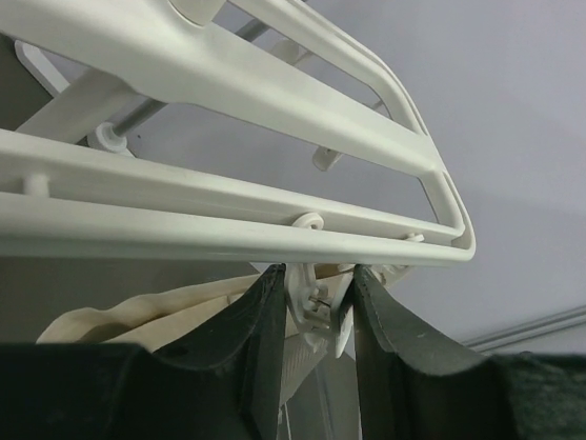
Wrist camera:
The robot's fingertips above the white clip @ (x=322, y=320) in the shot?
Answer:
Yes.
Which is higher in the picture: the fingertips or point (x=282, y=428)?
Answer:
The fingertips.
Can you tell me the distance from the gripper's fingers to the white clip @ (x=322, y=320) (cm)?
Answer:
1.8 cm.
